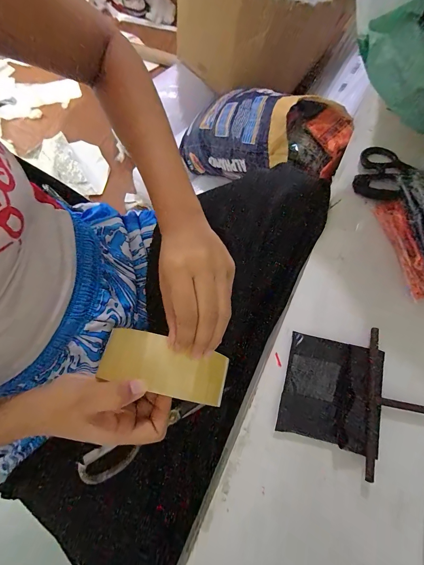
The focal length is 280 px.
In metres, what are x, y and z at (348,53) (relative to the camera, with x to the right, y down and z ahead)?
(0.471, -0.790, 0.955)

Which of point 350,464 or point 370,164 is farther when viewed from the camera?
point 370,164

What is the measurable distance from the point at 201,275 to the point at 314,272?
240 mm

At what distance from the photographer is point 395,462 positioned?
35.0 cm

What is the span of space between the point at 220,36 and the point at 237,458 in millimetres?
1317

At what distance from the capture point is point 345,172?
0.433 metres

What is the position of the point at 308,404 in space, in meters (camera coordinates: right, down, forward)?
(0.120, 0.152, 0.344)

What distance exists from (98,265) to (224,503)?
34.0 cm

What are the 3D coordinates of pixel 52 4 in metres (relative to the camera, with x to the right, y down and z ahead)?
(-0.129, -0.226, 0.225)

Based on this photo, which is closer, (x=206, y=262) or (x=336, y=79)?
(x=206, y=262)

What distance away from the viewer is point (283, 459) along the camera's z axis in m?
0.342

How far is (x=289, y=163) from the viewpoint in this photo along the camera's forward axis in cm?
82.0

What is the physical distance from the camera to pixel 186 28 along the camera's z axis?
1081 millimetres

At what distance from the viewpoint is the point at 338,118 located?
0.786m

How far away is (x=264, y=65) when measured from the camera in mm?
1037

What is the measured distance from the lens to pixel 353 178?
42.9 cm

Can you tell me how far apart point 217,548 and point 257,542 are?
4.6cm

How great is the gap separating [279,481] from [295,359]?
0.481 feet

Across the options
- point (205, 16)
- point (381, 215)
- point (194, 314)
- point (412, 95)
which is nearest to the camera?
point (194, 314)

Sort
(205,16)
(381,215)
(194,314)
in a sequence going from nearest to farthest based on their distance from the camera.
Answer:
1. (194,314)
2. (381,215)
3. (205,16)

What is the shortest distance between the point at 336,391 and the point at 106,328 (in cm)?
30.2

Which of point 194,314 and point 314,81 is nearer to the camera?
point 194,314

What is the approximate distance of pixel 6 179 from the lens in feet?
0.641
